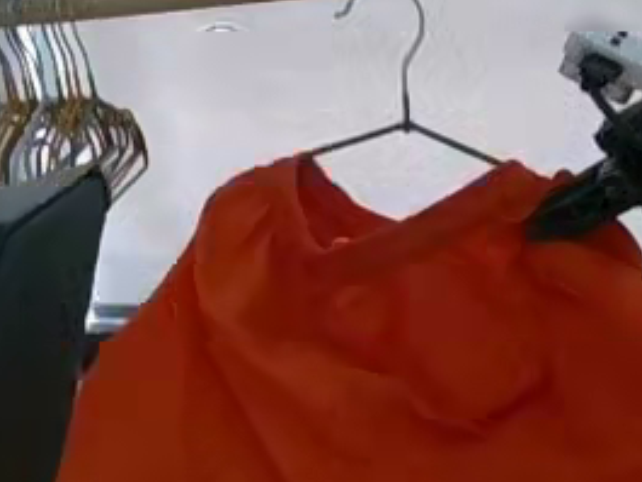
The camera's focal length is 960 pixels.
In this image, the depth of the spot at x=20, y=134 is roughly 74.3 centimeters.
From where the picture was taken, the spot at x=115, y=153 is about 88.6 centimeters away.
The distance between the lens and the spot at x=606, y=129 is 50.3 centimeters.
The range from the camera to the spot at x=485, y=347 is 52.2 centimeters.
